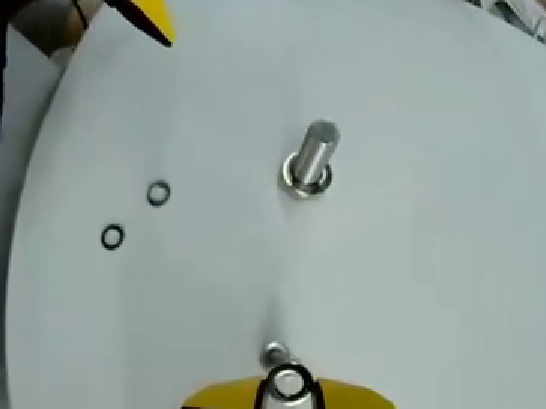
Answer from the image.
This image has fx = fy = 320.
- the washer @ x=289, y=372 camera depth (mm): 112
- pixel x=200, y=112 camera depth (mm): 247
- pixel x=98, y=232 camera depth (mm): 201
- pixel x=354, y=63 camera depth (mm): 293
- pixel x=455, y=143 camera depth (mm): 274
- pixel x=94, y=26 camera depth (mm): 283
